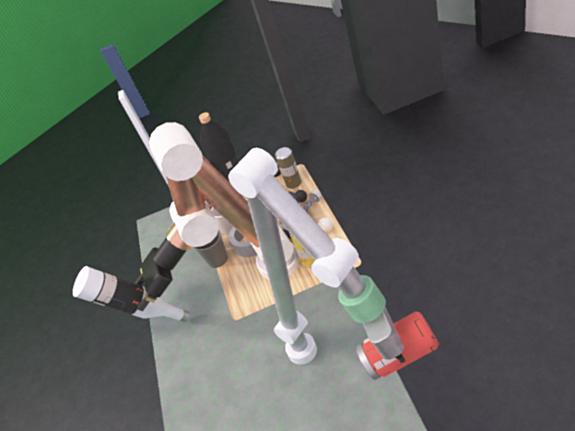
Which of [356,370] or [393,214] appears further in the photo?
[393,214]

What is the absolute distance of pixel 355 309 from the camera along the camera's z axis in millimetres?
943

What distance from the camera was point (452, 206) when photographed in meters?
2.820

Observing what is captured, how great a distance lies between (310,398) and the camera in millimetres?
1287

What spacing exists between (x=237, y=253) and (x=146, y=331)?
1.339 meters

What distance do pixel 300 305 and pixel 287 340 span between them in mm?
196

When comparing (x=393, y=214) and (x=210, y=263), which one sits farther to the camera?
(x=393, y=214)

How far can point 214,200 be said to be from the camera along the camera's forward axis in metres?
1.333

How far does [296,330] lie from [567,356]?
4.548 ft

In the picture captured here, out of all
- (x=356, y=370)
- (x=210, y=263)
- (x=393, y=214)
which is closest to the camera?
(x=356, y=370)

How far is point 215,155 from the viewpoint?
1704 millimetres

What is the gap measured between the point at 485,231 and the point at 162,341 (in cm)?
172.4

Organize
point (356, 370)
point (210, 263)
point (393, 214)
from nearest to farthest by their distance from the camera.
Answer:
point (356, 370) < point (210, 263) < point (393, 214)

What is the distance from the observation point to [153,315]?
4.769 ft

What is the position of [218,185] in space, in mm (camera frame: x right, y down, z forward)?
(-160, -70, 1316)

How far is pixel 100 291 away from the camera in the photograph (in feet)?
4.462

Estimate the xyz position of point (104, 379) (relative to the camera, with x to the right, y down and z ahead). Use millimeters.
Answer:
(-858, 771, 2655)

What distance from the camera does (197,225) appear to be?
132.6 cm

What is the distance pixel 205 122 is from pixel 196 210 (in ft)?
1.393

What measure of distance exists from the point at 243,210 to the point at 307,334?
339 mm

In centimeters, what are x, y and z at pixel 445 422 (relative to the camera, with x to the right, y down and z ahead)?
(58.7, 76.8, 209.6)

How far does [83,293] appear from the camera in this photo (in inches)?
52.91
